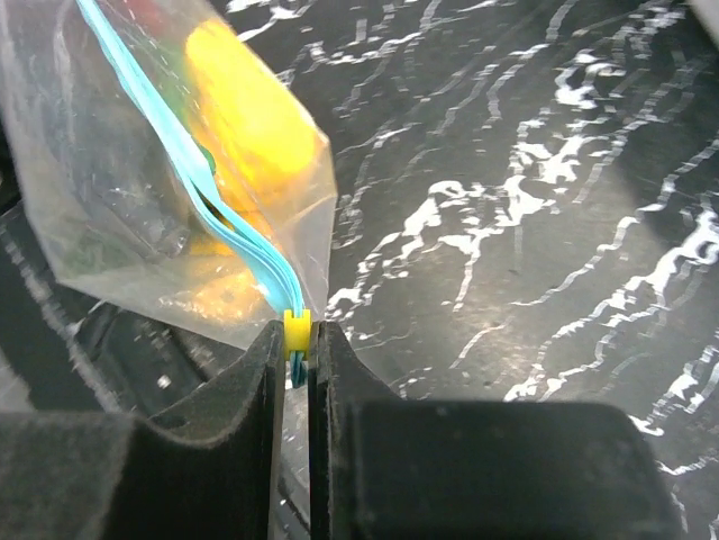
Input: From this vantage point, how far off is the spot at 49,286? In m, please. No need to be exact. Leave out the unit.
Output: 0.36
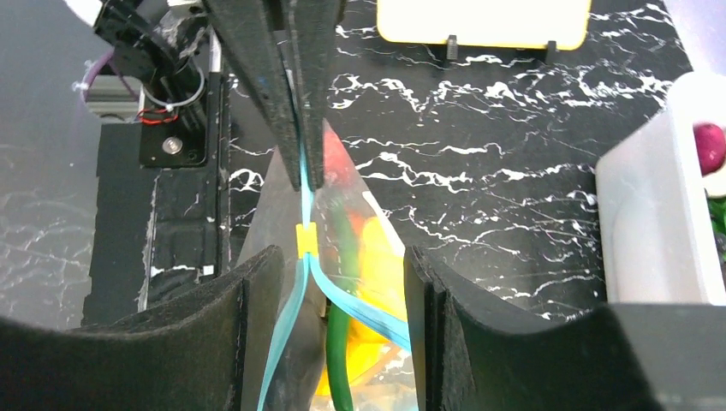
Input: From this vantage point, how far off is the spot at 371,91? In m, please. No need to be exact. Leave out the unit.
Output: 0.47
